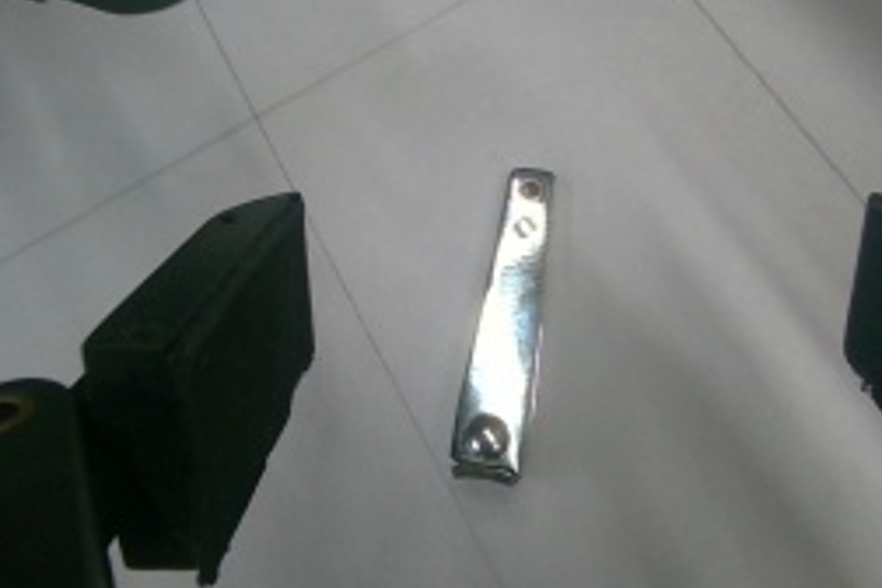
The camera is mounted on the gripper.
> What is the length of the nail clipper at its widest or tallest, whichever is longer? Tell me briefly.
The actual length of the nail clipper is close to 5.7 cm.
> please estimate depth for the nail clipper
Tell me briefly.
From the lens, the nail clipper is about 13.4 cm away.
